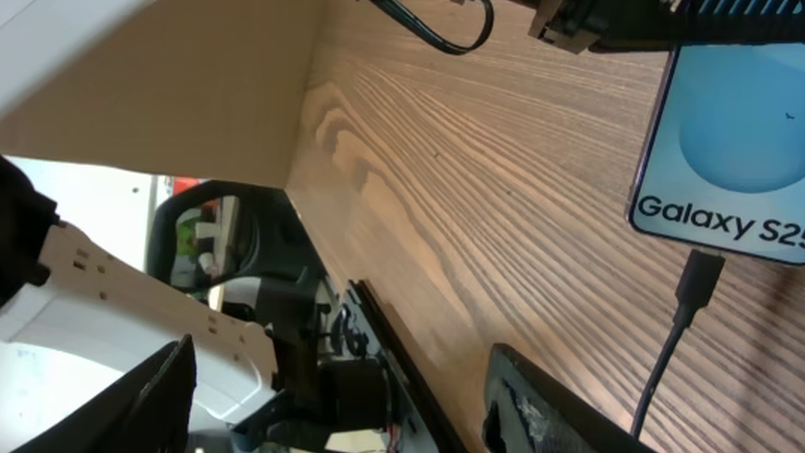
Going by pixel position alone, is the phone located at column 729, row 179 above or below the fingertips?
above
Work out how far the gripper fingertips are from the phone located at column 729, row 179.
18.7 cm
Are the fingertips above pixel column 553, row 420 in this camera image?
yes
